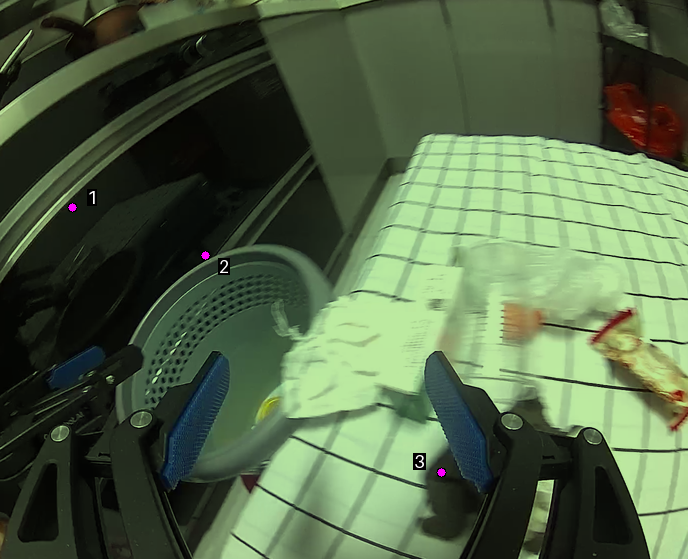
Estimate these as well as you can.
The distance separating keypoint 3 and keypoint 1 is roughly 18.3 inches.
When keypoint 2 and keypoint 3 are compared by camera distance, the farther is keypoint 2.
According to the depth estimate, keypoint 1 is 10.6 inches from the camera.
